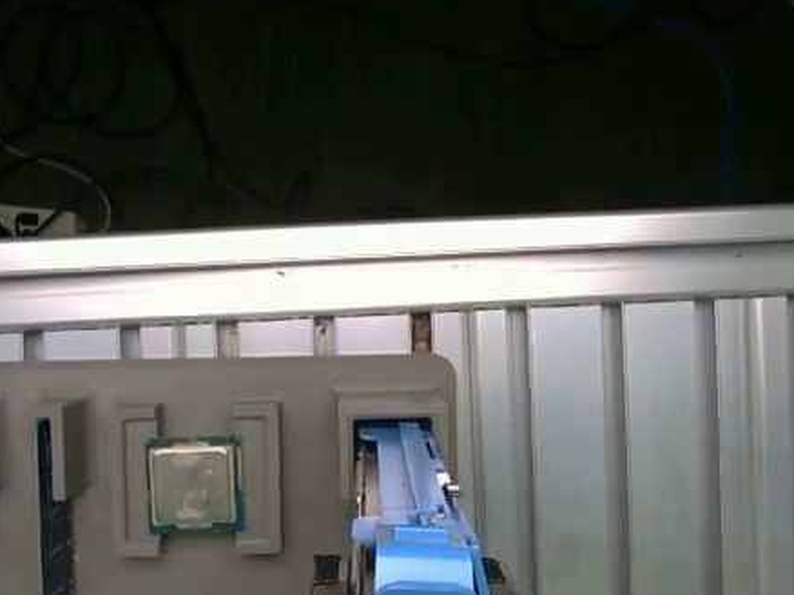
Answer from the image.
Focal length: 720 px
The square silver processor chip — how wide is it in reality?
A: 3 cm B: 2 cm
A
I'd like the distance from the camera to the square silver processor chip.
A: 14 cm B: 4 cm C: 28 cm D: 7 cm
C
